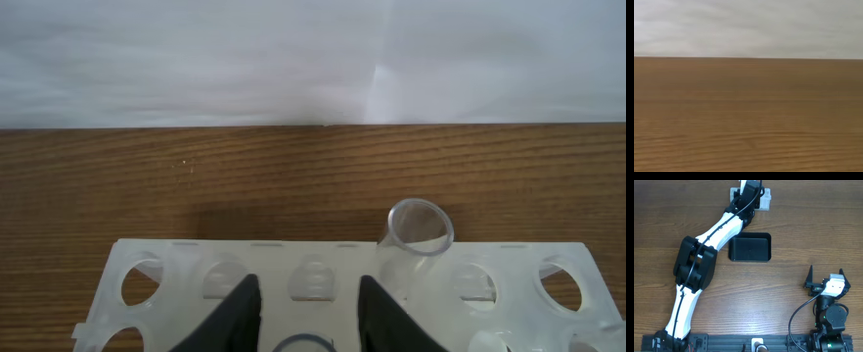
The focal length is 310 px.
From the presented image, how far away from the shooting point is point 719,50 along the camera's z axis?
0.642m

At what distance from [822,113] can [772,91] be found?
3.55 inches

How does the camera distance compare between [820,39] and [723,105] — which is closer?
[723,105]

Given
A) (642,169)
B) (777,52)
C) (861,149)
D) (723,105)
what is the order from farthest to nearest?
1. (777,52)
2. (723,105)
3. (861,149)
4. (642,169)

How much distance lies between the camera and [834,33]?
2.269 feet

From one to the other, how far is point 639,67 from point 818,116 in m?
0.323

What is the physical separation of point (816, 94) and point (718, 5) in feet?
0.795

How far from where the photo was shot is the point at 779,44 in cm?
67.0

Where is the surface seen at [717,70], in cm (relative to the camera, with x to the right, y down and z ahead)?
(-6.0, -2.9, 59.1)

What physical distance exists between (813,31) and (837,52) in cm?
8.1

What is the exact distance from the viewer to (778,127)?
17.77 inches

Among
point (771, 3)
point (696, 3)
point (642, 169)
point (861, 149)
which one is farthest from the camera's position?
point (771, 3)

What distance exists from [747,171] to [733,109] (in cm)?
13.6

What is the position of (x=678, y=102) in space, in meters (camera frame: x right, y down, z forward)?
(-0.108, 0.026, 0.470)

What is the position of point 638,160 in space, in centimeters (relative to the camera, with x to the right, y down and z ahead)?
(-12.9, 8.6, 34.5)

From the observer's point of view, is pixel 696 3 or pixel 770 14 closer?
pixel 696 3

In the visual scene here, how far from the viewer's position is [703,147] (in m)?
0.385

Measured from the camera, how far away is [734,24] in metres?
0.623

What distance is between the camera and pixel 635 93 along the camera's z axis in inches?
18.64

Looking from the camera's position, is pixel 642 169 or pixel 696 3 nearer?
pixel 642 169

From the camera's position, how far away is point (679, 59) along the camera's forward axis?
2.005ft

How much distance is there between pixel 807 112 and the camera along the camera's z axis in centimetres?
50.2

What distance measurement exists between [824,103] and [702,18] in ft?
0.893
